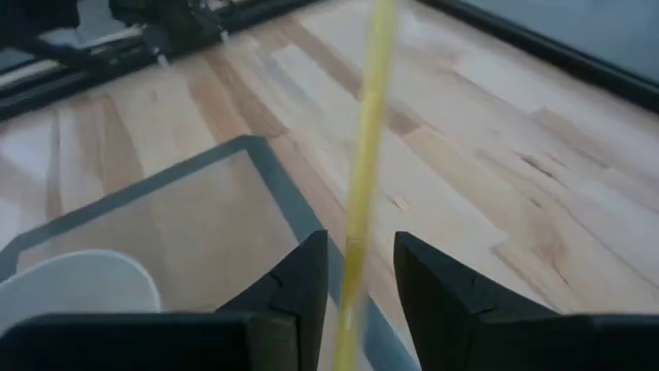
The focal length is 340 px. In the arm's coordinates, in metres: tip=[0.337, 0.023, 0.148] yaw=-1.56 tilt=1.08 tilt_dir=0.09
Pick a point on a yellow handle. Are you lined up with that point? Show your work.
Yellow handle: pixel (371, 135)
Spot straight below the gripper: (378, 363)
Gap right in the image ≈ 0.012 m, ignoring height (the point only appears left of the landing spot because of the viewpoint)
Gap up in the image ≈ 0.227 m
Image right, in the arm's axes = (cos(yaw), sin(yaw)) = (cos(-1.56), sin(-1.56)) = (0.011, -1.000)
Image up, in the arm's axes = (-sin(yaw), cos(yaw)) = (1.000, 0.011)
Move = gap right × image right + gap up × image up = 0.012 × (0.011, -1.000) + 0.227 × (1.000, 0.011) = (0.227, -0.010) m
Target = tip + move = (0.337, 0.023) + (0.227, -0.010) = (0.564, 0.013) m
Distance to move = √(0.227² + (-0.010)²) = 0.227 m
Lined up (within 0.02 m)? 0.227 ≥ 0.02, so no
